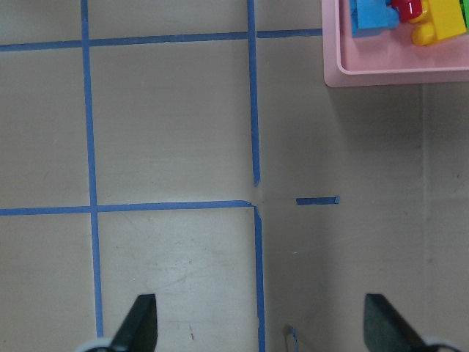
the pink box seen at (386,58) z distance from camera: 47.7 centimetres
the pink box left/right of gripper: Right
